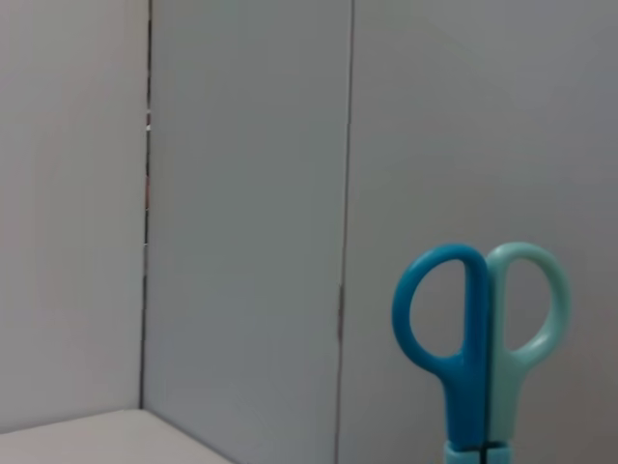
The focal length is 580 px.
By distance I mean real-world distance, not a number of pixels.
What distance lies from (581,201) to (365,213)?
182mm

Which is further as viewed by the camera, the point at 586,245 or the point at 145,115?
the point at 145,115

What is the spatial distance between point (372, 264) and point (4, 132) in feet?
1.618

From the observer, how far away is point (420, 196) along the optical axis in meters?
0.449

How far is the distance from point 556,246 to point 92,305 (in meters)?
0.615

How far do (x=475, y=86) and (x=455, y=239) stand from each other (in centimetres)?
10.8

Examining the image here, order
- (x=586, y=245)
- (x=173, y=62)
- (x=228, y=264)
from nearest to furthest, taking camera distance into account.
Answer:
(x=586, y=245) < (x=228, y=264) < (x=173, y=62)

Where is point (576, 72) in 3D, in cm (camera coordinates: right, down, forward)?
(15.8, -9.7, 35.7)

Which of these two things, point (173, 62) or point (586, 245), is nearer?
point (586, 245)

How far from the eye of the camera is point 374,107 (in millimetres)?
485

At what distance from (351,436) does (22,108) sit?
54.6 centimetres

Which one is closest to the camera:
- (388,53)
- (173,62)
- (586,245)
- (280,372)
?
(586,245)

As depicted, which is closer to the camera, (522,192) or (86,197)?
(522,192)

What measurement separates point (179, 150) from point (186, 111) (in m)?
0.050

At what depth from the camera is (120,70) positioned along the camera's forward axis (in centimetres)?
78.7

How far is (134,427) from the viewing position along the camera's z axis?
745mm

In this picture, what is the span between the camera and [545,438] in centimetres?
37.6

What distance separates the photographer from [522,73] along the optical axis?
384mm

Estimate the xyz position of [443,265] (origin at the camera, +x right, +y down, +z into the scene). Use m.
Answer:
(0.095, 0.024, 0.434)

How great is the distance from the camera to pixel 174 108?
75.5cm

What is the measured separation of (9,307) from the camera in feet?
2.358

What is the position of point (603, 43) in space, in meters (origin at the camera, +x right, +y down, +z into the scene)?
(0.168, -0.111, 0.345)

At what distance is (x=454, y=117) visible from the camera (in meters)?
0.425
